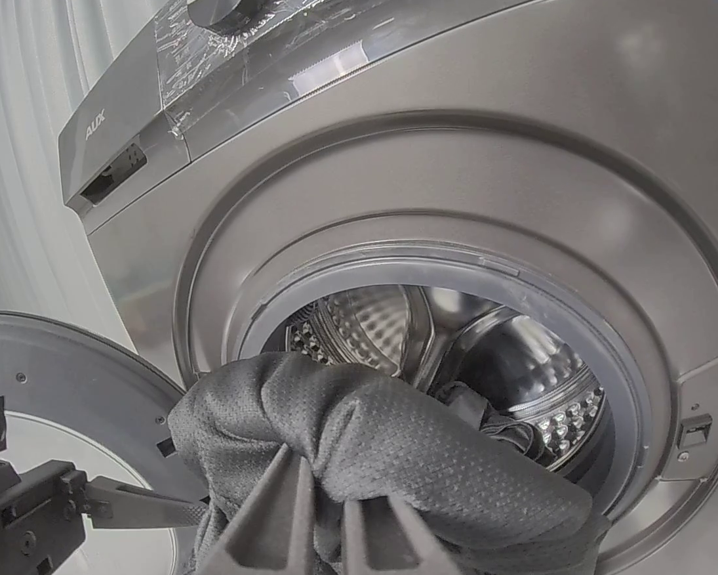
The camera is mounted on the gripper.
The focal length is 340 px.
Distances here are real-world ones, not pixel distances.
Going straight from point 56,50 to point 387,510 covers 166.8cm.
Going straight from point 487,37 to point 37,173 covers 185.3cm.
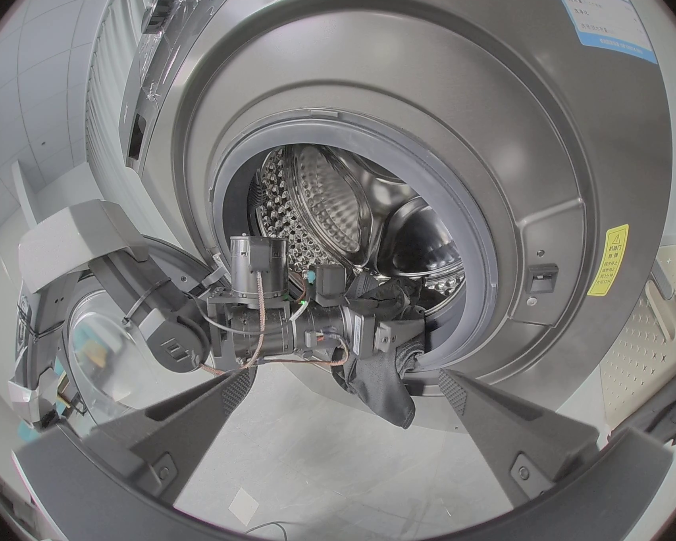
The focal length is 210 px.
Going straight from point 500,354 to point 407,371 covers 12.6cm.
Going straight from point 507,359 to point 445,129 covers 21.3cm.
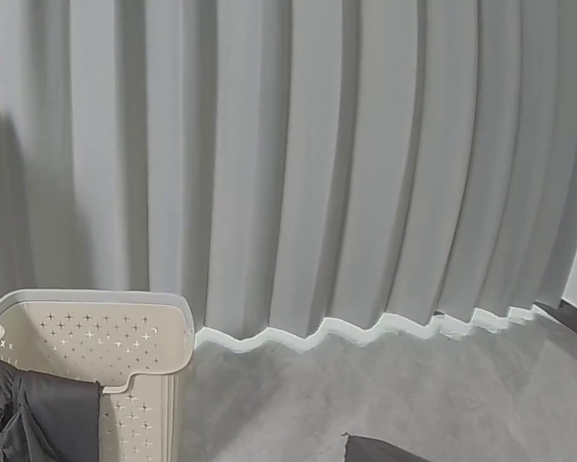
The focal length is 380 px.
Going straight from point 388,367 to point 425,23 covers 102.3cm.
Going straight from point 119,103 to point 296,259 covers 67.1cm.
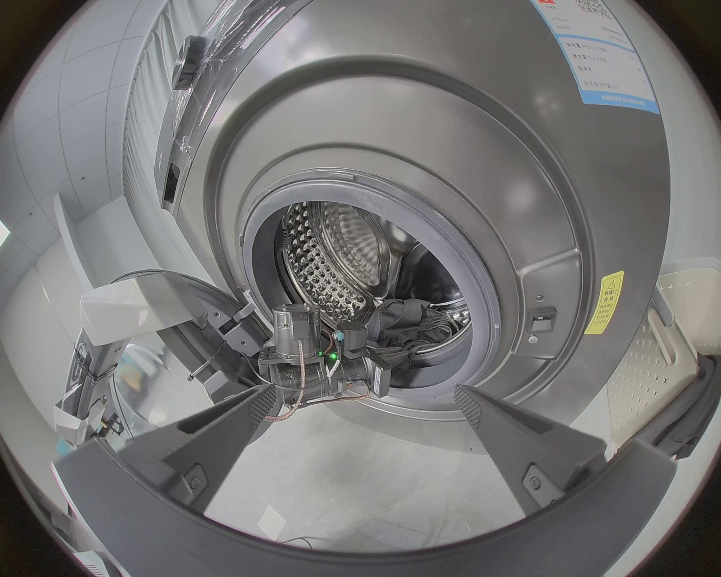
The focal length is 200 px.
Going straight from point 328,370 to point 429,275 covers 34.7cm.
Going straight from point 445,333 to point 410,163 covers 33.9cm.
